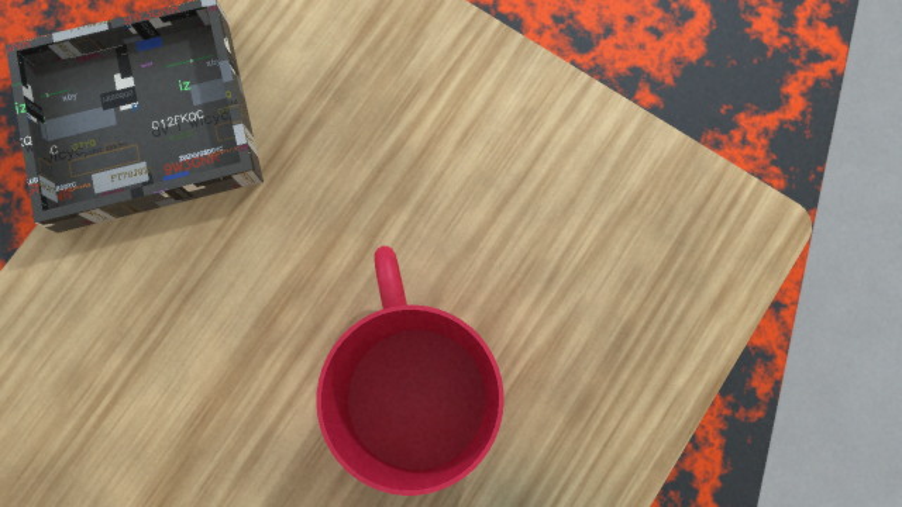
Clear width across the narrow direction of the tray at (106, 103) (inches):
4 inches
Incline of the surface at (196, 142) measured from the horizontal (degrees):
0 deg
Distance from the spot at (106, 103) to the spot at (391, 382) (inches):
9 inches
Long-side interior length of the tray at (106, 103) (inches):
4 inches
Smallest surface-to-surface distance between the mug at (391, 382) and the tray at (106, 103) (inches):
3 inches
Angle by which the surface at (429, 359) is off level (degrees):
0 deg
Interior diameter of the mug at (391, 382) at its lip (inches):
3 inches
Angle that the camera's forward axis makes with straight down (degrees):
11 deg
